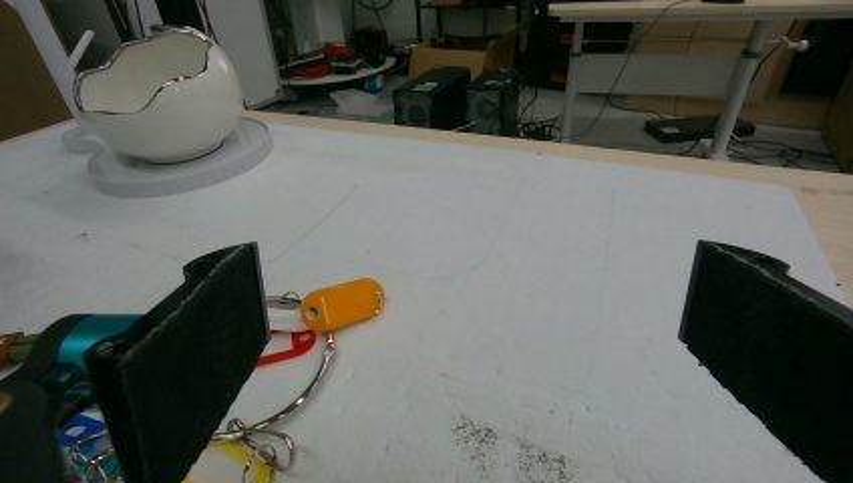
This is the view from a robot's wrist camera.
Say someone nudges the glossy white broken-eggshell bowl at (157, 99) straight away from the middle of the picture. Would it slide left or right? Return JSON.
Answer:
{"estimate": "left"}
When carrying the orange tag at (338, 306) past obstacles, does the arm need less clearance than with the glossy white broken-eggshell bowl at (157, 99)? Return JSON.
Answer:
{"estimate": "yes"}
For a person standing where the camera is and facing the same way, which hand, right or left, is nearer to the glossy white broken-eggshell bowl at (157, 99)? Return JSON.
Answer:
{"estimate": "left"}
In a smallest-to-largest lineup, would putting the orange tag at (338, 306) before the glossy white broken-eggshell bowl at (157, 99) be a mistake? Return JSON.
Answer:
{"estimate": "no"}
